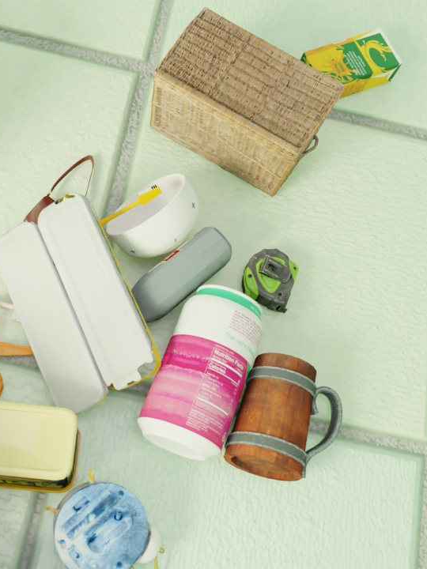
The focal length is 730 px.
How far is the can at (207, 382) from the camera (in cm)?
74.3
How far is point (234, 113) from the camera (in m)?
0.788
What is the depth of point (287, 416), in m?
0.706
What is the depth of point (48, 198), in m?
0.819
